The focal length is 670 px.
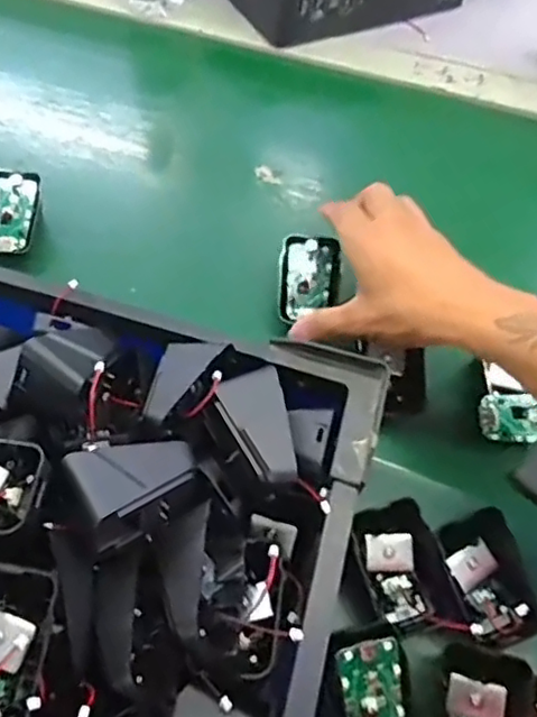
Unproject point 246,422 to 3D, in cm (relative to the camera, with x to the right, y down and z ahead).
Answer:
(-1.3, 3.3, 35.4)

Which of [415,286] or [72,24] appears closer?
[415,286]

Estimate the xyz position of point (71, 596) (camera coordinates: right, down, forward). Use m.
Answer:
(-0.088, 0.105, 0.299)

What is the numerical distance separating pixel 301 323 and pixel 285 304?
0.138ft

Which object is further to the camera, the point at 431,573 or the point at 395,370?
the point at 395,370

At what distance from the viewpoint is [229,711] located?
312mm

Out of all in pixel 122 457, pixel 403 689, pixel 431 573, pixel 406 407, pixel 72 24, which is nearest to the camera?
pixel 122 457

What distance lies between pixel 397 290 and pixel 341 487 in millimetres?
129

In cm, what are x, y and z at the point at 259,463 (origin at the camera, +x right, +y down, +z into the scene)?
(-0.6, 5.3, 34.6)

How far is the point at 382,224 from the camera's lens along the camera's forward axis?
442 mm

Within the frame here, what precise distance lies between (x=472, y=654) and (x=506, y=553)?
63 millimetres

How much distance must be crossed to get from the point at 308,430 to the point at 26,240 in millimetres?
272

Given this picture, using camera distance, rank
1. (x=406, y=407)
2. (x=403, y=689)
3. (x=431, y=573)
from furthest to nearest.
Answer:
(x=406, y=407) → (x=431, y=573) → (x=403, y=689)

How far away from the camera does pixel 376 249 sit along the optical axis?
0.43 m

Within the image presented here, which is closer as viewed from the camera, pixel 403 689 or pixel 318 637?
pixel 318 637

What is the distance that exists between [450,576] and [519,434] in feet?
0.38

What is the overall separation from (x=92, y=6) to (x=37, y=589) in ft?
2.08

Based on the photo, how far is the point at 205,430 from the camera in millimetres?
371

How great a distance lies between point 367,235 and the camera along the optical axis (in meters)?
0.44

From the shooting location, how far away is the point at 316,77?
0.66 meters

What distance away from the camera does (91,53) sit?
696 millimetres

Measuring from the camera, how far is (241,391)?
36.2cm

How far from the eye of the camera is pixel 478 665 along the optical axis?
377 mm
